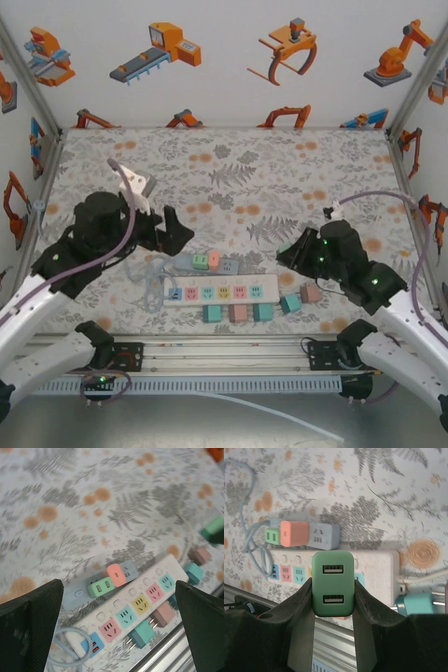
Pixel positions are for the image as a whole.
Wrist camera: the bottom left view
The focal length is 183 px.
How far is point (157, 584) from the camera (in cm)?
41.2
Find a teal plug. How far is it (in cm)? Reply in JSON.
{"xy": [143, 634], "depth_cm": 37.5}
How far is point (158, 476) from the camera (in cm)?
54.9
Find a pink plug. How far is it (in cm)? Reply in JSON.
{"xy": [164, 613], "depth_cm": 40.1}
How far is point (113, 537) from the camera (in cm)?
44.5
